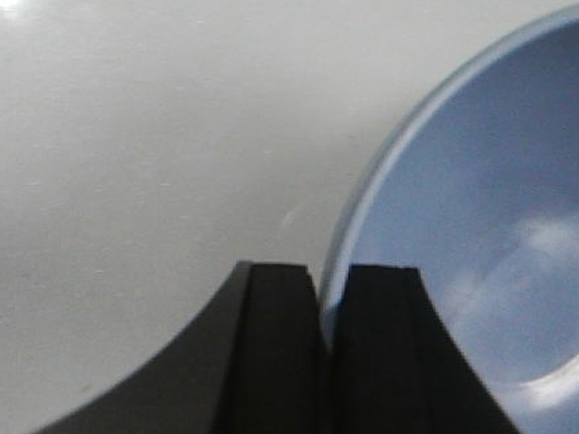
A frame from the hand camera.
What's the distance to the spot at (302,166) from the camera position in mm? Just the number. 301
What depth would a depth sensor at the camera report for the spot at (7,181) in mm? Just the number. 292
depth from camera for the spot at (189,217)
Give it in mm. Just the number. 296
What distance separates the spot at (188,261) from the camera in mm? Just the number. 295
